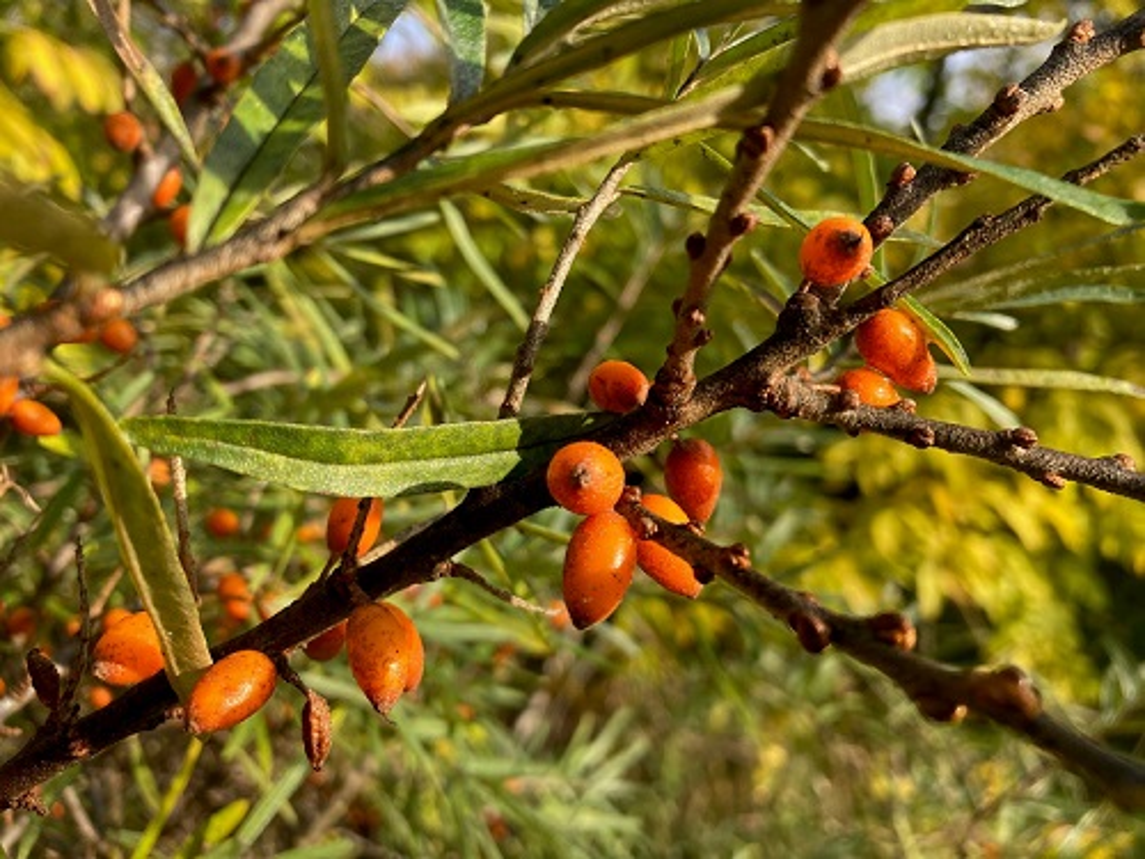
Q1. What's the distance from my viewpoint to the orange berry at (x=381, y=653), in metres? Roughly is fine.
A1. Around 0.12 m

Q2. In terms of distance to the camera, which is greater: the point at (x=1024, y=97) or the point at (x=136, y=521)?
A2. The point at (x=1024, y=97)

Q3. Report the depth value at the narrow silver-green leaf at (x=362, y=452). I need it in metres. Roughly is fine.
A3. Around 0.12 m

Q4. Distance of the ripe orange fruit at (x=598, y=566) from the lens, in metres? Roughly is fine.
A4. Around 0.12 m

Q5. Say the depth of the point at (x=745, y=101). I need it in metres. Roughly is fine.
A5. Around 0.10 m

